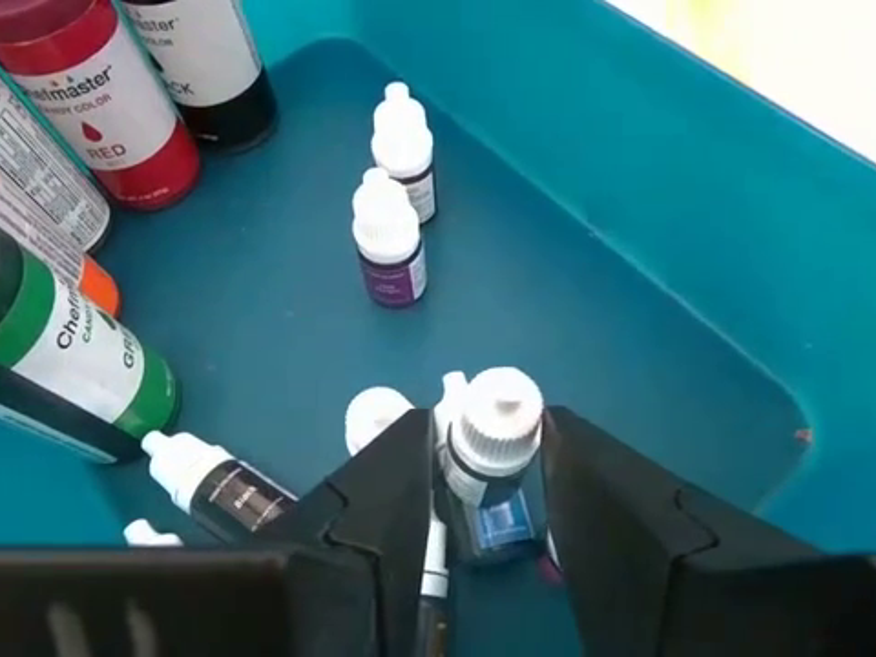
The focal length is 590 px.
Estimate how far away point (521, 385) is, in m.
0.102
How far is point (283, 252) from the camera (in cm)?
19.8
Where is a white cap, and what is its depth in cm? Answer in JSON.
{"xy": [183, 455], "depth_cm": 15.2}
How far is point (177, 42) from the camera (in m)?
0.175
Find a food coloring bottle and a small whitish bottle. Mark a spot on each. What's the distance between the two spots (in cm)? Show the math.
Food coloring bottle: at (61, 44), depth ≈ 15.2 cm
Small whitish bottle: at (402, 137), depth ≈ 16.7 cm
Difference across the image ≈ 9.0 cm
Depth difference = 16.7 - 15.2 = 1.5 cm
Straight-line distance = √(difference across the image² + depth difference²) = √(9.0² + 1.5²) = 9.1 cm
